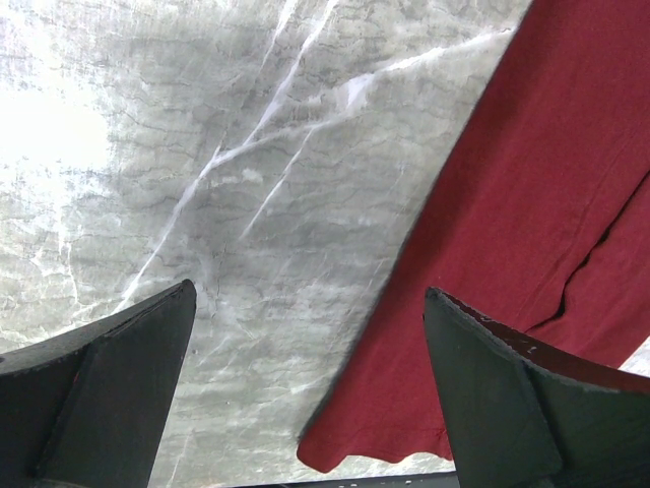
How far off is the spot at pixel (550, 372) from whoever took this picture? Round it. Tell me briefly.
I'd estimate 7 cm.
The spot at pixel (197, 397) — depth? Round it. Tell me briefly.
Its depth is about 22 cm.
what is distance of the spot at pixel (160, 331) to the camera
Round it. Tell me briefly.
It's about 12 cm away.
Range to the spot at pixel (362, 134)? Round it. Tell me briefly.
Roughly 17 cm from the viewpoint.
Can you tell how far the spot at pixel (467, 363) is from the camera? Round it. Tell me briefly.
Depth: 10 cm.
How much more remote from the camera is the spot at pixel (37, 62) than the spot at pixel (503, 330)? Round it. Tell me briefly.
Around 3 cm deeper.
